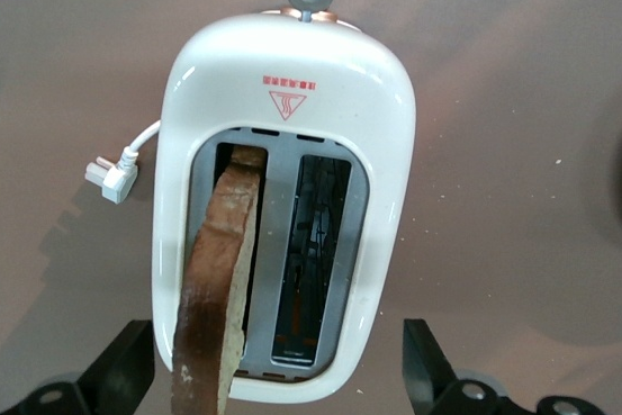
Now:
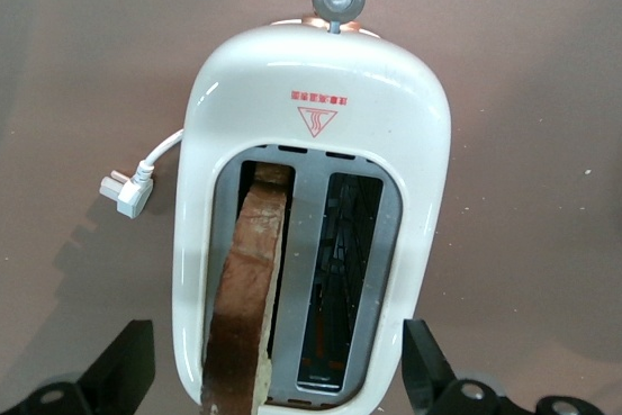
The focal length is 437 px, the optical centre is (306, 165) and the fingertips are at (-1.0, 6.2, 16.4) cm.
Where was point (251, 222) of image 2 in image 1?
[223, 198]
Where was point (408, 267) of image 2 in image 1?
[376, 246]
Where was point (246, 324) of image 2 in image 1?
[214, 290]
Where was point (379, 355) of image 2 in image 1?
[349, 331]
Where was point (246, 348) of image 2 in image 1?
[215, 311]
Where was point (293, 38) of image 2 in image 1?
[266, 26]
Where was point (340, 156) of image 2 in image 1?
[310, 139]
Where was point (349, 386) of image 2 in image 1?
[321, 360]
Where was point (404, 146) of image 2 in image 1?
[370, 130]
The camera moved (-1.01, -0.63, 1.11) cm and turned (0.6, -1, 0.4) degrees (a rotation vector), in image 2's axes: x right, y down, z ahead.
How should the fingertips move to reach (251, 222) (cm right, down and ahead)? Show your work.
Match in image 1: (223, 198)
Lens distortion: small
Corrected for the turn = (223, 198) rotated by (-0.6, 1, -0.4) degrees = (231, 203)
Shift in x = 231 - 251 = -20 px
Pixels from centre = 231 - 306 = -75 px
Depth = (focal length * move right - pixels from centre * move ahead) / shift = (437 * (-1.01) - (-75) * 1.11) / (-20) = (-441.37 - (-83.25)) / (-20) = -358.12 / (-20) = 17.9 cm
Right of the camera = (x - centre x) * depth / focal length = (251 - 306) * 17.9 / 437 = -2.3 cm
Down from the camera = (y - centre y) * depth / focal length = (222 - 165) * 17.9 / 437 = 2.3 cm
From the fingertips = (right, down, depth) - fingertips = (-2.3, 2.3, 17.9) - (-1.0, 6.2, 16.4) = (-1.3, -3.9, 1.5) cm
Would the fingertips close on that exact spot? no
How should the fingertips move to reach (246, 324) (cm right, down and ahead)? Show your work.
Match in image 1: (214, 290)
Lens distortion: small
Corrected for the turn = (214, 290) rotated by (-0.6, 1, -0.4) degrees = (223, 295)
Shift in y = 295 - 324 = -29 px
Pixels from centre = 295 - 165 = 130 px
Depth = (focal length * move down - pixels from centre * move ahead) / shift = (437 * (-0.63) - 130 * 1.11) / (-29) = (-275.31 - 144.3) / (-29) = -419.61 / (-29) = 14.5 cm
Right of the camera = (x - centre x) * depth / focal length = (246 - 306) * 14.5 / 437 = -2.0 cm
Down from the camera = (y - centre y) * depth / focal length = (324 - 165) * 14.5 / 437 = 5.3 cm
From the fingertips = (right, down, depth) - fingertips = (-2.0, 5.3, 14.5) - (-1.0, 6.2, 16.4) = (-1.0, -0.9, -1.9) cm
Would the fingertips close on that exact spot? maybe
